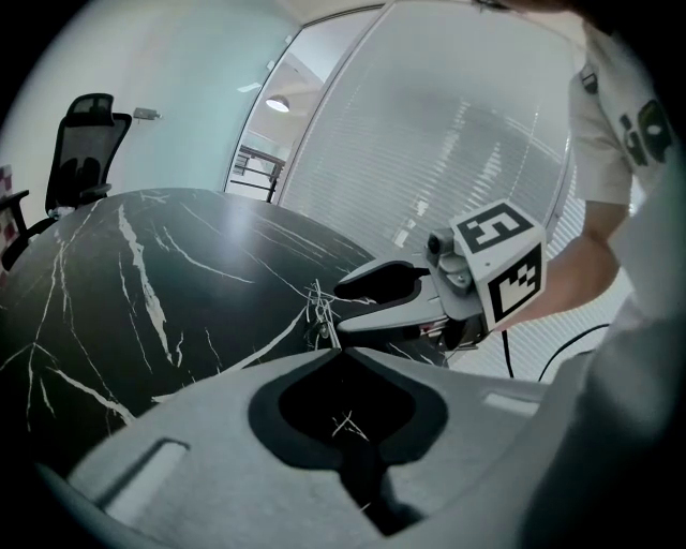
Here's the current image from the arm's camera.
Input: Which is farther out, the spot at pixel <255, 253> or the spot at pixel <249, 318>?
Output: the spot at pixel <255, 253>
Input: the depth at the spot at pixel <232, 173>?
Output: about 1234 mm
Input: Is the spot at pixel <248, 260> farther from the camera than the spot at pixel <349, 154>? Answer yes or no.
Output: no
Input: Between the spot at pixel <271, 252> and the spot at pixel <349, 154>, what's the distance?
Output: about 599 mm
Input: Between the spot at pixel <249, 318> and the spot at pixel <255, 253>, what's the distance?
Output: about 141 mm
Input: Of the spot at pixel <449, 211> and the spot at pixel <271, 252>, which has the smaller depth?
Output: the spot at pixel <271, 252>
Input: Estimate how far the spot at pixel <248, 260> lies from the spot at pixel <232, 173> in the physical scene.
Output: about 1649 mm
